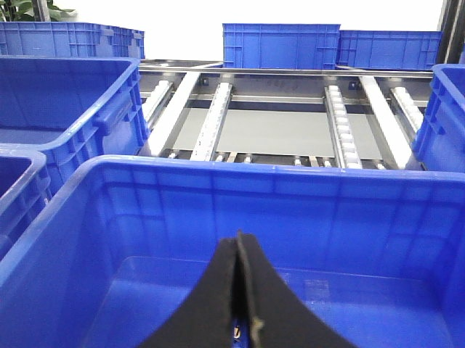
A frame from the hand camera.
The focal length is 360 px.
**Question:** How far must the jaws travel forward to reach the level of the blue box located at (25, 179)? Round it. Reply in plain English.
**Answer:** The along-axis distance from the fingertips to the blue box located at (25, 179) works out to 0.25 m.

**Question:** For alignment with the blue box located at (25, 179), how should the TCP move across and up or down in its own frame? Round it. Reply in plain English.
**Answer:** To line the gripper up with the blue box located at (25, 179) in its own frame, it should move 0.22 m to the left and 0.08 m down.

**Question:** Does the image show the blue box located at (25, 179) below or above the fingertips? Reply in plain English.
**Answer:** The blue box located at (25, 179) appears above the fingertips in the image.

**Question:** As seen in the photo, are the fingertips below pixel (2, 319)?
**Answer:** No.

